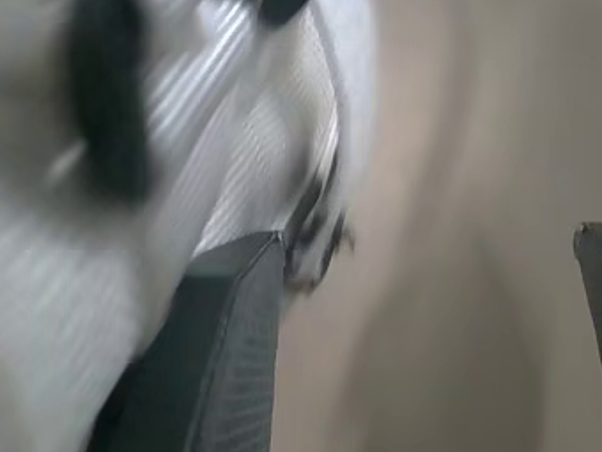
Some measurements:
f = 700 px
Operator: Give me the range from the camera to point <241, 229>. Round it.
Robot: About 11 centimetres.
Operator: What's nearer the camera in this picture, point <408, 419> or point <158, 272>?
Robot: Point <158, 272>.
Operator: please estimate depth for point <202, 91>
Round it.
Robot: About 7 centimetres.
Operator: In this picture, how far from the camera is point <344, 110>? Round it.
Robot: About 12 centimetres.
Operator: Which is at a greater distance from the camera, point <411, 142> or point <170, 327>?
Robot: Point <411, 142>.
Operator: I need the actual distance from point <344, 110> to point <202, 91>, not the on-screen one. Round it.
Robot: About 6 centimetres.
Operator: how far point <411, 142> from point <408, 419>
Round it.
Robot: About 6 centimetres.
